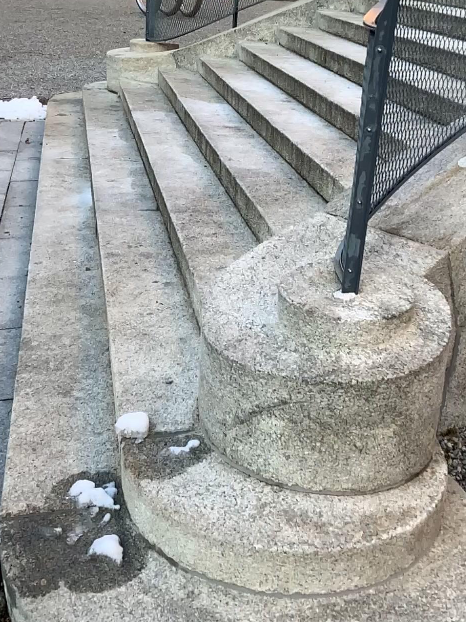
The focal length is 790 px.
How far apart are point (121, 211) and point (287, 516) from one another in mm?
2507

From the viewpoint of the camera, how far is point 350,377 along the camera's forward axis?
193 centimetres

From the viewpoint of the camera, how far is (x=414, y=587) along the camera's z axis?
1.95m

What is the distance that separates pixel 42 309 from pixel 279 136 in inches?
65.6

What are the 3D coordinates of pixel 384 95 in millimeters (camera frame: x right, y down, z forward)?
(468, -667, 2417)

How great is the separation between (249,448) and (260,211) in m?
1.54

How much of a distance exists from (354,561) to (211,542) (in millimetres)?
344

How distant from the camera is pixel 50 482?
2.32 m

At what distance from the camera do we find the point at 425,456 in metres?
2.13

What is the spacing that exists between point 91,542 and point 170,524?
0.22m

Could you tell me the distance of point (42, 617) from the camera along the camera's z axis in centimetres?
190

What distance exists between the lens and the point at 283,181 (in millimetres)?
3738

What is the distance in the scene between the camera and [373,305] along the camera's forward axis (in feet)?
6.70

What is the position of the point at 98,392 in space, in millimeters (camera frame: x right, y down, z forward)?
(-452, 274, 2734)

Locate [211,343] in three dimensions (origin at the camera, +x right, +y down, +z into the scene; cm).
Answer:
(-6, 9, 216)

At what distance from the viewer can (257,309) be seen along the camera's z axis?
2.23 metres

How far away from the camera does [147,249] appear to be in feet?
11.7
